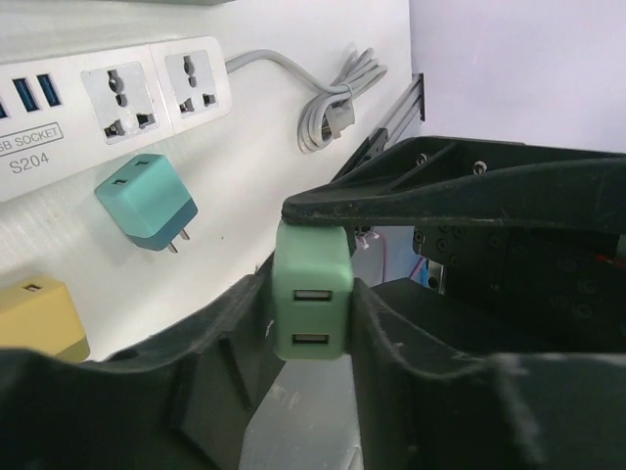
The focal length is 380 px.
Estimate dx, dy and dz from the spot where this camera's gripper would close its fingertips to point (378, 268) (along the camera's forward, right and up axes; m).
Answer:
(0.520, 0.111, -0.036)

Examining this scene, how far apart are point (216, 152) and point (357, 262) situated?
339 millimetres

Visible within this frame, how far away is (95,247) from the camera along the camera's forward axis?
221 millimetres

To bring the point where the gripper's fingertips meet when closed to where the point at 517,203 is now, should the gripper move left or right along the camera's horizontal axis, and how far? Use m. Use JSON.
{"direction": "right", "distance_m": 0.069}

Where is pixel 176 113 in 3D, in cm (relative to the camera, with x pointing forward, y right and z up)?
(21.9, -8.1, 7.2)

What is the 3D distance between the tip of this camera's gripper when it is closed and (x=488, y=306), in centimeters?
8.4

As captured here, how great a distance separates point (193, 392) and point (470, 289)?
0.14 m

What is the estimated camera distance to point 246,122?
318mm

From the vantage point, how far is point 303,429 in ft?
1.69

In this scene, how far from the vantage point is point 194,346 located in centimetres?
7.8

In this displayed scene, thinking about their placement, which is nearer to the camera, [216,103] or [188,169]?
[216,103]

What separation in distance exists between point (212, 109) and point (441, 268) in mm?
169

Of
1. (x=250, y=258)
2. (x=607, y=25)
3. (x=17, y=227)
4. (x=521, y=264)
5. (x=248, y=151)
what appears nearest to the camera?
(x=521, y=264)

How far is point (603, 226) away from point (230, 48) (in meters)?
0.27

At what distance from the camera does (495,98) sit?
2.234ft

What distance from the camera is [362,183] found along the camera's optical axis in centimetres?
15.9

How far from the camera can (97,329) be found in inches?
9.08

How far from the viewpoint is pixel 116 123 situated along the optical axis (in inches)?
7.54

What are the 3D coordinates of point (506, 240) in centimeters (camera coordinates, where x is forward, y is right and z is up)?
(15.6, 7.8, -0.1)

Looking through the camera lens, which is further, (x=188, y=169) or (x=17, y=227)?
(x=188, y=169)

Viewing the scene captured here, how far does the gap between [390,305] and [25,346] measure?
0.550 feet

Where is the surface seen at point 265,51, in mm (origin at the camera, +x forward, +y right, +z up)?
(319, -43, 156)

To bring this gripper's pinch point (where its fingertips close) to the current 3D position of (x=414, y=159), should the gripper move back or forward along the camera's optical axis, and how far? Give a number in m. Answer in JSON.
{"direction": "forward", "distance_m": 0.027}

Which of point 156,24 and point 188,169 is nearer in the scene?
point 156,24

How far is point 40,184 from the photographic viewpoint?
6.45 inches

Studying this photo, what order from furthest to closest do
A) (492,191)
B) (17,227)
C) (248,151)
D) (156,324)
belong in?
1. (248,151)
2. (156,324)
3. (17,227)
4. (492,191)

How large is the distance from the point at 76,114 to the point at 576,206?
202 millimetres
